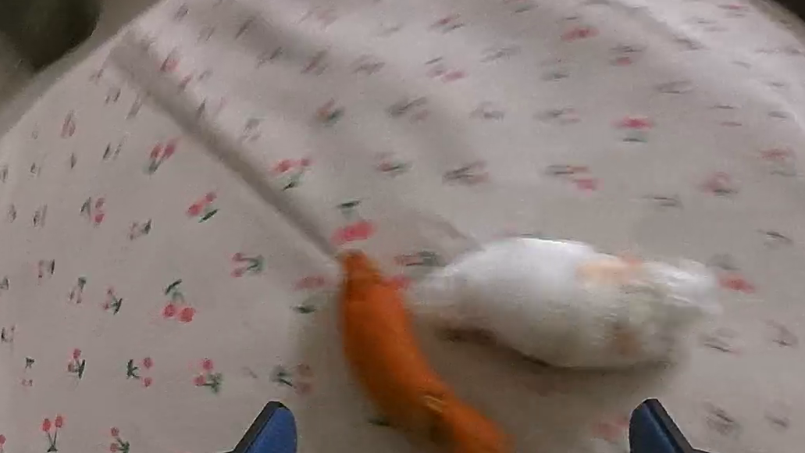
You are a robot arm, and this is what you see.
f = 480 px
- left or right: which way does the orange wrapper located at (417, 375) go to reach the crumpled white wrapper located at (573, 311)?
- Right.
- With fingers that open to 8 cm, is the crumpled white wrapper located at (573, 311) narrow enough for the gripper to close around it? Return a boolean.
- True
